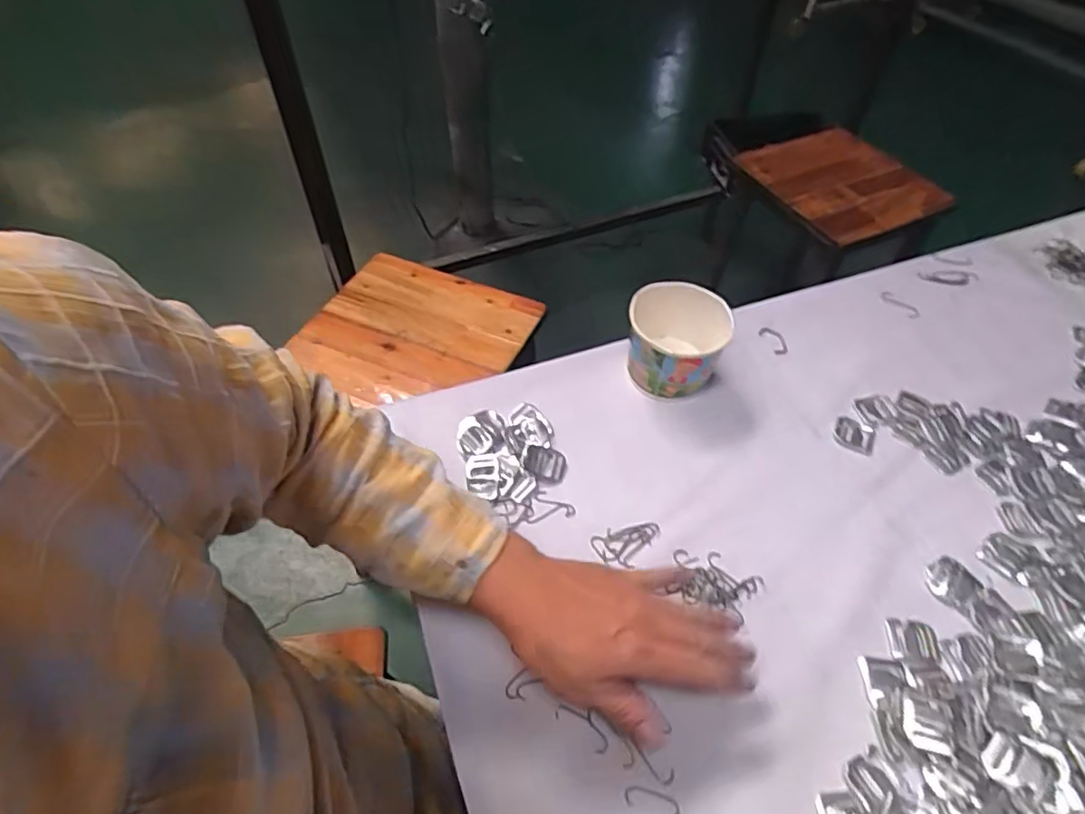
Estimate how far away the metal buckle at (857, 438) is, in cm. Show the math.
Edge pixels: (833, 427), (873, 445)
Real size ≈ 4.0 cm
Apparent size = √((873 - 833)² + (445 - 427)²) = 44 px
Focal length ≈ 600 px
Distance = focal length · real size / apparent size = 600 · 4.0 / 44 = 54.5 cm
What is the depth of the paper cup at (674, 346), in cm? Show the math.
Edge pixels: (676, 280), (676, 398)
Real size ≈ 11.1 cm
Apparent size = 398 - 280 = 118 px
Distance = focal length · real size / apparent size = 600 · 11.1 / 118 = 56.4 cm
